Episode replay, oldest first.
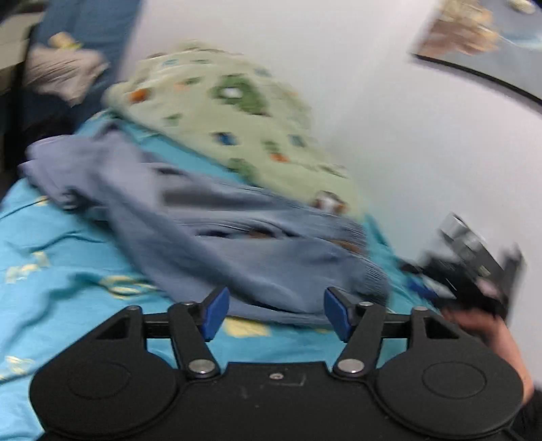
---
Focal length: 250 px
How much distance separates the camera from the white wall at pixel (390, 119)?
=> 966 millimetres
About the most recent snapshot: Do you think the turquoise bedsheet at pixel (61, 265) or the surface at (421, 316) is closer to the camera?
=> the surface at (421, 316)
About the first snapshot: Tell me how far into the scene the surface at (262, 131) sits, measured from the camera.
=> 695 millimetres
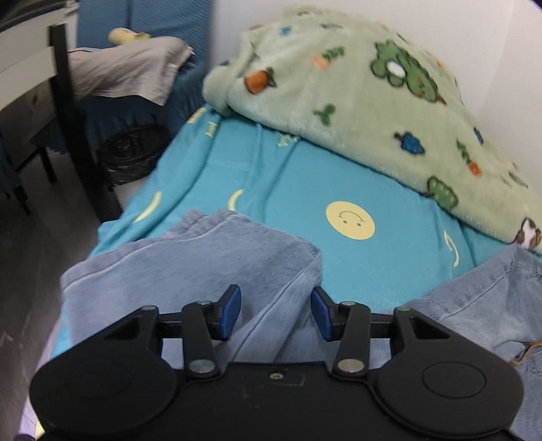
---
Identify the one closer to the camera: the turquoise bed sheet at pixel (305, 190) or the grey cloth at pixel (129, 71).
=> the turquoise bed sheet
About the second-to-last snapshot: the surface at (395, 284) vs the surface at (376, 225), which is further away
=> the surface at (376, 225)
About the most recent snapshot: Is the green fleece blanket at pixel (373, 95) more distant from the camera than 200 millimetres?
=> yes
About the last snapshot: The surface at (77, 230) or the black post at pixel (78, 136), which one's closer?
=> the black post at pixel (78, 136)
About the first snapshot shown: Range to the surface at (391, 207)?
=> 888 millimetres
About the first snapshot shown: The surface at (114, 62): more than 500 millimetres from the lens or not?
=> yes
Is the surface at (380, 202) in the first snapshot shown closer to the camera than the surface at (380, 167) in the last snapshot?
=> no
